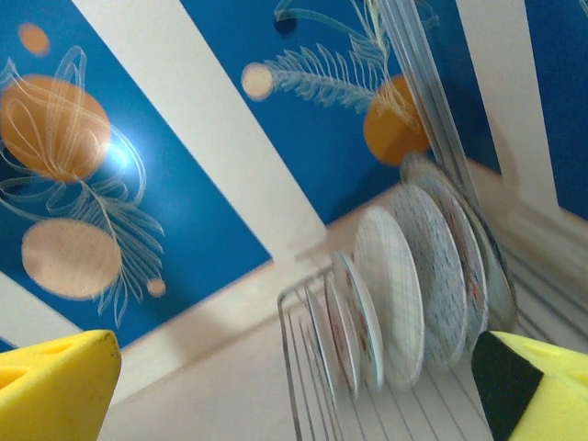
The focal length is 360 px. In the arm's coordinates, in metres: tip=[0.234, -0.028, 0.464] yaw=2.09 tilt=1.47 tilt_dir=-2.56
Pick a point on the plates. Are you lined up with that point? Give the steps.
Plates: pixel (404, 304)
Where the gripper would land if lowered vertically: below the picture
Gap right in the picture ≈ -0.010 m
Gap up in the picture ≈ 0.260 m
Picture right, in the arm's axes = (cos(yaw), sin(yaw)) = (cos(2.09), sin(2.09)) = (-0.496, 0.868)
Picture up, in the arm's axes = (-sin(yaw), cos(yaw)) = (-0.868, -0.496)
Move = gap right × picture right + gap up × picture up = -0.010 × (-0.496, 0.868) + 0.260 × (-0.868, -0.496) = (-0.221, -0.138) m
Target = tip + move = (0.234, -0.028) + (-0.221, -0.138) = (0.013, -0.166) m
Length of the move = √((-0.221)² + (-0.138)²) = 0.261 m
Lined up (within 0.02 m)? 0.261 ≥ 0.02, so no
